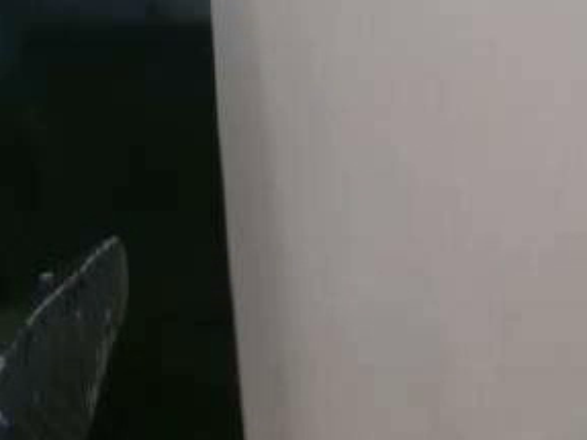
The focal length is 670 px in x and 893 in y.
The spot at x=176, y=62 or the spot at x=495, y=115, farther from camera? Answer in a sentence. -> Comparing the spot at x=176, y=62 with the spot at x=495, y=115, the object at greater depth is the spot at x=495, y=115.
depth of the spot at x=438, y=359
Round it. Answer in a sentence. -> Seen from the camera, the spot at x=438, y=359 lies at a depth of 46 cm.
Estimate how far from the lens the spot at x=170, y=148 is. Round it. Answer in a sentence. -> The spot at x=170, y=148 appears at a camera distance of 36 cm.
